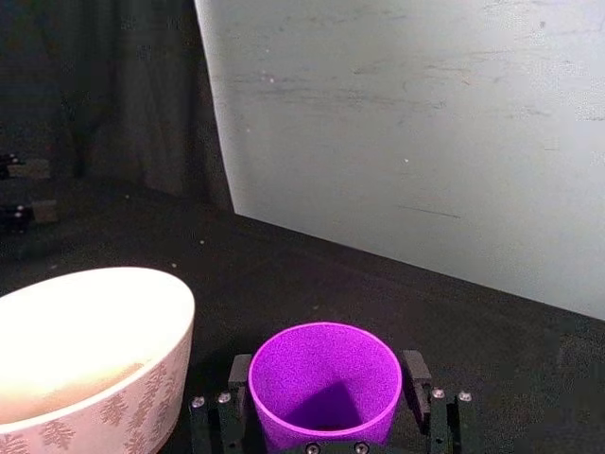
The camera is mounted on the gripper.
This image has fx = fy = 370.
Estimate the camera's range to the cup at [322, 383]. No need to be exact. Around 166 mm.
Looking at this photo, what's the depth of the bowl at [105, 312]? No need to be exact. Roughly 258 mm from the viewpoint.
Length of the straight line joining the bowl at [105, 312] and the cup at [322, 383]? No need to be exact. 173 mm
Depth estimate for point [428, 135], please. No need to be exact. 637 mm, roughly.
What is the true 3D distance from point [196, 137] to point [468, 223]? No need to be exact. About 612 mm apart.
